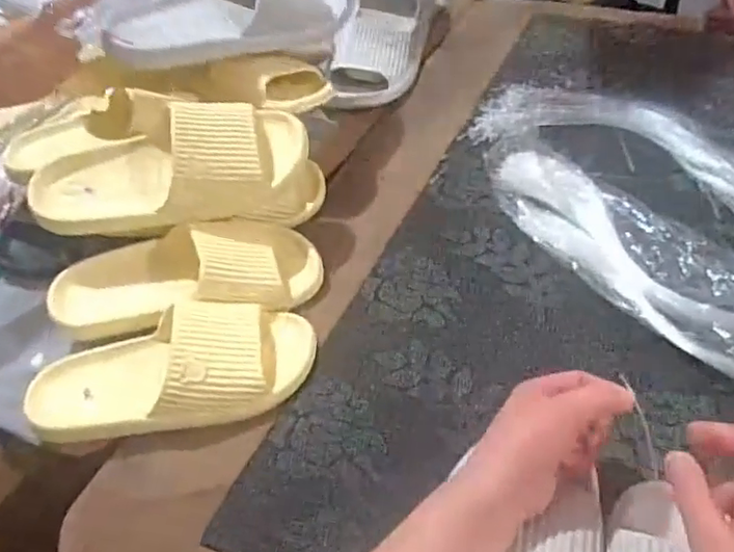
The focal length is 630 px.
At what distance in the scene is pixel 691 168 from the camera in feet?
2.281

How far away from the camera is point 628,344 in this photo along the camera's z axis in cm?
55.1

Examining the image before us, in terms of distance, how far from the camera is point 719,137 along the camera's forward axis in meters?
0.721

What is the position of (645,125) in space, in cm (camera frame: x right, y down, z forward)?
(33.3, -18.0, 74.3)

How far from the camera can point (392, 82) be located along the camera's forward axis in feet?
2.909

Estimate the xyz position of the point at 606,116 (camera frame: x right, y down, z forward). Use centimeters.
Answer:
(29.3, -19.4, 75.7)

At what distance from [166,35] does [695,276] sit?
23.24 inches

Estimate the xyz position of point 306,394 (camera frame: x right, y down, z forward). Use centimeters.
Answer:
(-5.2, 10.3, 56.0)

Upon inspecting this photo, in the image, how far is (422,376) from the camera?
1.840 feet

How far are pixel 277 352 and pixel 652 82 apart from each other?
588mm

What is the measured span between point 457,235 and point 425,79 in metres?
0.321

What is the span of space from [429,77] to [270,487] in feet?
2.043

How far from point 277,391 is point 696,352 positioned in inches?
14.07

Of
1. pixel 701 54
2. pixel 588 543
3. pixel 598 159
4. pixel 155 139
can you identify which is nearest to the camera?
pixel 588 543

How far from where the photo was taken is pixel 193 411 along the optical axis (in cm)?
53.2

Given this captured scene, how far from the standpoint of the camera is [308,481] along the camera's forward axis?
0.505 meters

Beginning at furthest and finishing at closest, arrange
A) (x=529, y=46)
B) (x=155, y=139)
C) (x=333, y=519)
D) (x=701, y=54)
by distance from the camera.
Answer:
(x=529, y=46)
(x=701, y=54)
(x=155, y=139)
(x=333, y=519)

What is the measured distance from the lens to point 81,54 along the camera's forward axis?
0.629 m

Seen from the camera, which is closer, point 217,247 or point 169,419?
point 169,419

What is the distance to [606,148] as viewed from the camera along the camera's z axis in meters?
0.729

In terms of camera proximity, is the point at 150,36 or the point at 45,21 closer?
the point at 45,21

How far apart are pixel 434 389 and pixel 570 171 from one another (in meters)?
0.281
